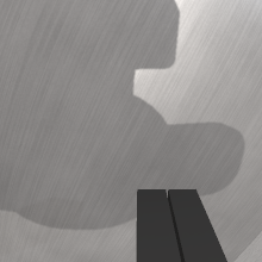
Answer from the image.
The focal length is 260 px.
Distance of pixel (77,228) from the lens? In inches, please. 5.4 inches
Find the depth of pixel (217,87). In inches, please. 4.5 inches
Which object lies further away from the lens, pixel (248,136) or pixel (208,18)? Pixel (248,136)
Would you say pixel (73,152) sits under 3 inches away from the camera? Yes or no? No
